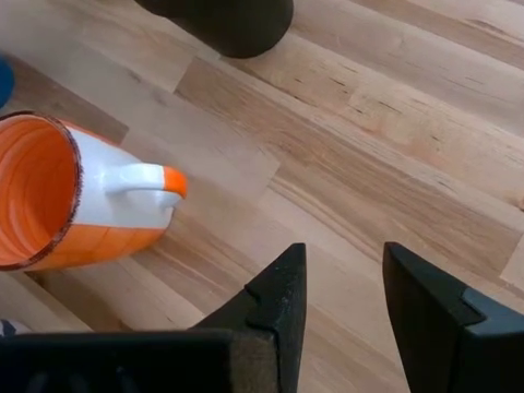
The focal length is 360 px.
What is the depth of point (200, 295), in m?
0.27
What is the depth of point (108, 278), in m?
0.29
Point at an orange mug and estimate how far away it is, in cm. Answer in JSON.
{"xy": [46, 197], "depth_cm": 23.5}
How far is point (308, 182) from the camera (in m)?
0.26
